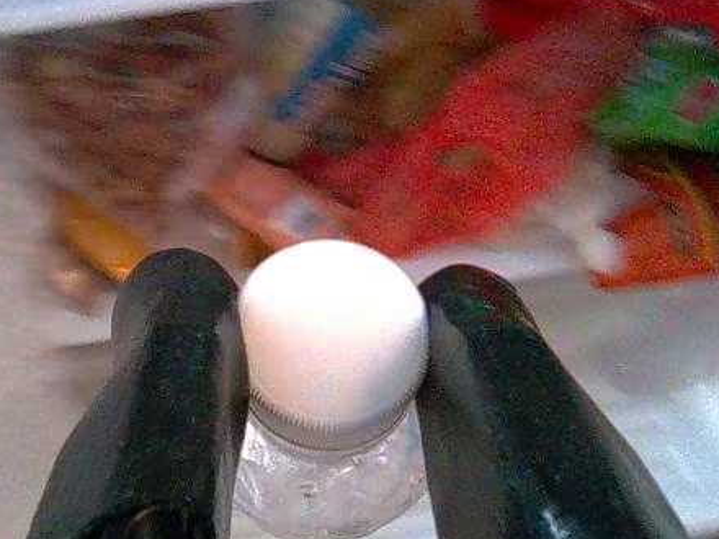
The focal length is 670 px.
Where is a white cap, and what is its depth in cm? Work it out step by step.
Position in the image: (334, 317)
Opposite edges: (323, 241), (349, 448)
Span in the image = √((349 - 323)² + (448 - 241)²) = 209 px
True span ≈ 2.8 cm
Depth = focal length · true span / span in the image = 670 · 2.8 / 209 = 9.0 cm
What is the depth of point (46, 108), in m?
0.29
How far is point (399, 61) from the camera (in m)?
0.39
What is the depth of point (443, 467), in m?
0.08
